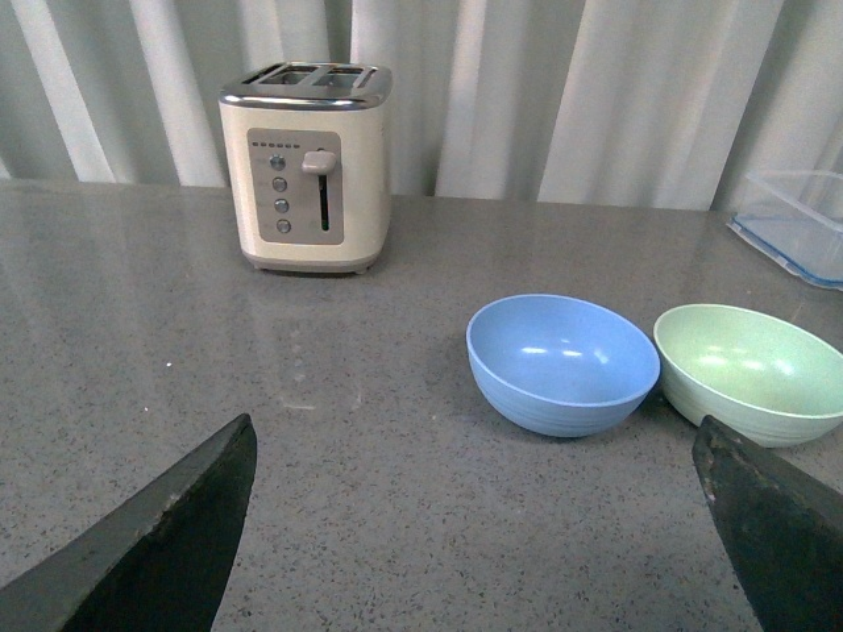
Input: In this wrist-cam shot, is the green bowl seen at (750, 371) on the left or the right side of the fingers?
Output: Right.
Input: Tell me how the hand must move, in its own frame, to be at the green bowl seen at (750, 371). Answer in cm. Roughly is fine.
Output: Right: 25 cm; down: 17 cm; forward: 26 cm.
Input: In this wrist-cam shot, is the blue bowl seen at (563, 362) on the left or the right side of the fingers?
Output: Right.
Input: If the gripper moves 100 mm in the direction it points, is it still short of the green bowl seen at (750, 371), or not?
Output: Yes.
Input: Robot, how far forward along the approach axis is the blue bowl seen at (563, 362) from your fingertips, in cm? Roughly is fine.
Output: Approx. 27 cm.
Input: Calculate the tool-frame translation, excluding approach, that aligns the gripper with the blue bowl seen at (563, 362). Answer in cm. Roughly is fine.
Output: Right: 10 cm; down: 16 cm.
